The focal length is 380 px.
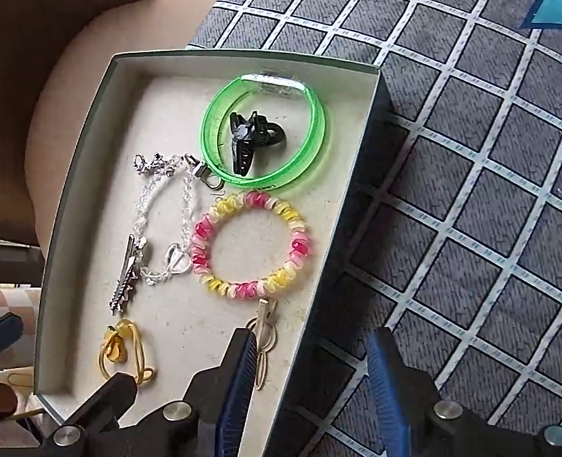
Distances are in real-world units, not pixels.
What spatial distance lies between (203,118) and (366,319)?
16.7 centimetres

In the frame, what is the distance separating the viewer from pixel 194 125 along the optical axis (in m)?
0.25

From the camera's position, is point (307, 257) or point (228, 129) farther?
point (228, 129)

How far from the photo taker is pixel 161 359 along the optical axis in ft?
0.78

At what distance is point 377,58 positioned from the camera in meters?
0.21

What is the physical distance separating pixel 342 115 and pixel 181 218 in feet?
0.40

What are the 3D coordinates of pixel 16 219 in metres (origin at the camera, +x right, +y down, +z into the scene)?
(-0.445, -0.019, 0.520)

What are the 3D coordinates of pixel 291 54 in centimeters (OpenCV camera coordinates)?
(0.4, -9.5, 19.2)

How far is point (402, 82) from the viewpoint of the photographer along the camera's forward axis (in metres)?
0.20

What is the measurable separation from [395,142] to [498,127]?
2.33 inches

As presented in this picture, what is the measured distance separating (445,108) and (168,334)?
220mm

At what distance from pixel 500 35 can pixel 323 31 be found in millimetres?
113

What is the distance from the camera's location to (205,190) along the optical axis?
0.24 meters

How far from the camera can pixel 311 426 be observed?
0.20 metres

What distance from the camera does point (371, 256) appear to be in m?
0.20

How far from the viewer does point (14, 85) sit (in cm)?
54.4

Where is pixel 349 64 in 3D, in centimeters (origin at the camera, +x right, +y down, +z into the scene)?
(3.4, -8.4, 17.8)

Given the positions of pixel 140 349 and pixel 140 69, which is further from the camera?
pixel 140 69

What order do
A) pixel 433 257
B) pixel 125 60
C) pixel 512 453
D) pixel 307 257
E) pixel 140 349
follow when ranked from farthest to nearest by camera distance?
pixel 125 60
pixel 140 349
pixel 307 257
pixel 433 257
pixel 512 453

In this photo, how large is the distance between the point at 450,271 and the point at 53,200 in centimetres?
56.3

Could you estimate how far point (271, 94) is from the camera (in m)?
0.23

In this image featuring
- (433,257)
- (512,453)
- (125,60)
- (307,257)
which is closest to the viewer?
(512,453)

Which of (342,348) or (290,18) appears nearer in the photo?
(342,348)
